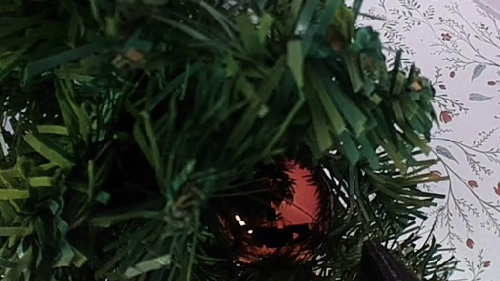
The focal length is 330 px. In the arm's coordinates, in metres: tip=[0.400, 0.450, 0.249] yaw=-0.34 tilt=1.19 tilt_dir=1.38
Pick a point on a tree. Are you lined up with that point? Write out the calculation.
Tree: pixel (131, 100)
Where the gripper would land if lowered vertically: (263, 265)
Offset right in the picture ≈ -0.006 m
Offset up in the picture ≈ 0.020 m
Picture right, in the arm's axes = (cos(yaw), sin(yaw)) = (cos(-0.34), sin(-0.34)) = (0.943, -0.333)
Picture up, in the arm's axes = (-sin(yaw), cos(yaw)) = (0.333, 0.943)
Move = offset right × picture right + offset up × picture up = -0.006 × (0.943, -0.333) + 0.020 × (0.333, 0.943) = (0.001, 0.021) m
New position = tip + move = (0.400, 0.450) + (0.001, 0.021) = (0.401, 0.471) m
Length of the move = √(0.001² + 0.021²) = 0.021 m
Lined up (within 0.02 m)? 0.021 ≥ 0.02, so no
